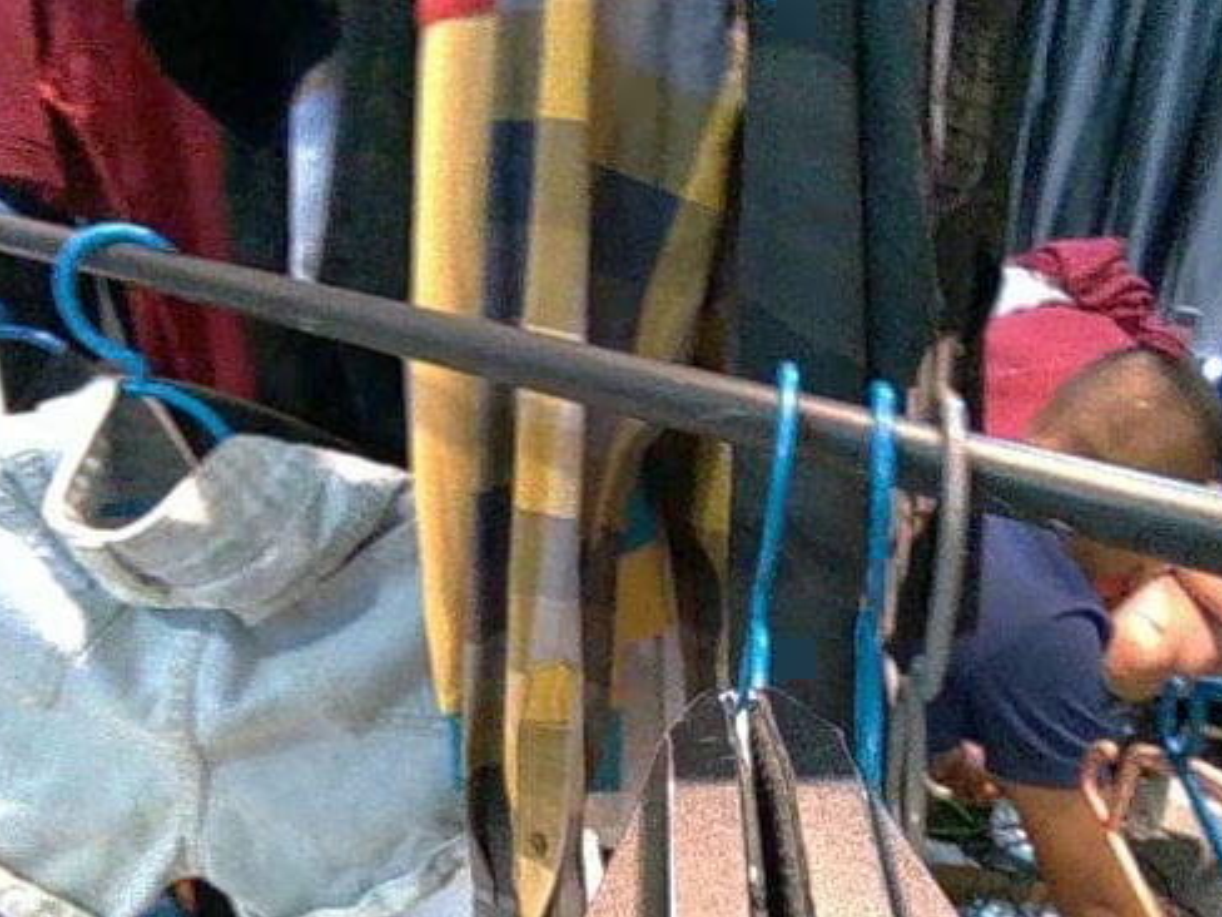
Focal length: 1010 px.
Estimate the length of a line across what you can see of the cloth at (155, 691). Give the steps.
Actual size ≈ 26.3 cm
Opposite edges: (152, 406), (158, 889)
Size in the image = √((158 - 152)² + (889 - 406)²) = 483 px
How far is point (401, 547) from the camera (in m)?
0.511
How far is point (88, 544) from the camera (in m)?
0.416
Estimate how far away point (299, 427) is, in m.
0.554
